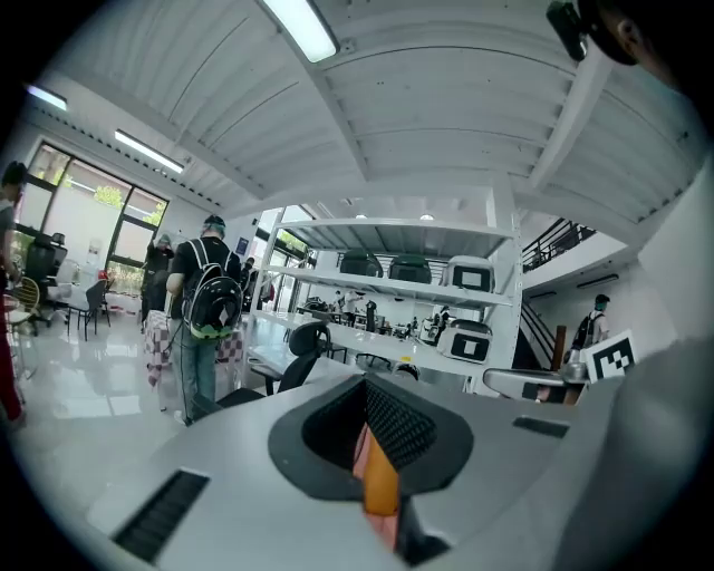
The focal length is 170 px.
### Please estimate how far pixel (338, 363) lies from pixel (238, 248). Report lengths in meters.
4.384 meters or so.

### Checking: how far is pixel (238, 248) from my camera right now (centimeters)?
401.0 centimeters from the camera.

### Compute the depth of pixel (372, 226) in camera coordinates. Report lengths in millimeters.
It's 1202 millimeters away.

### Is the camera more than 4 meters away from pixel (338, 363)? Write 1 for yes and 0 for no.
0

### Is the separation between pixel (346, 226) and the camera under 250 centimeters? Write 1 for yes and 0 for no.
1

